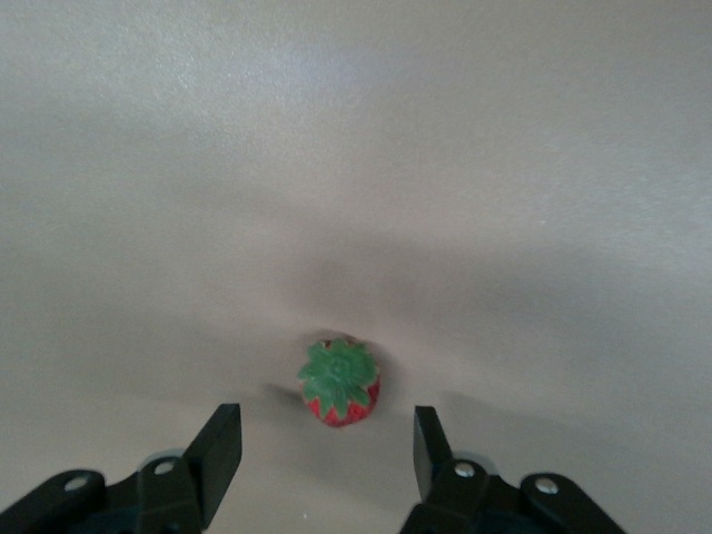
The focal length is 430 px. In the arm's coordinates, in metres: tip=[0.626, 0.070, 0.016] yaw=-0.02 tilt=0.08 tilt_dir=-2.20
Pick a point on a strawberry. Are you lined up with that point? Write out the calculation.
Strawberry: at (339, 377)
Where the gripper would land: (330, 425)
Offset right in the picture ≈ 0.005 m
Offset up in the picture ≈ 0.022 m
Picture right, in the arm's axes = (cos(yaw), sin(yaw)) = (cos(-0.02), sin(-0.02)) = (1.000, -0.020)
Picture up, in the arm's axes = (-sin(yaw), cos(yaw)) = (0.020, 1.000)
Move = offset right × picture right + offset up × picture up = 0.005 × (1.000, -0.020) + 0.022 × (0.020, 1.000) = (0.005, 0.022) m
New position = tip + move = (0.626, 0.070) + (0.005, 0.022) = (0.631, 0.092) m
Length of the move = √(0.005² + 0.022²) = 0.023 m
Lined up (within 0.02 m)? 0.023 ≥ 0.02, so no
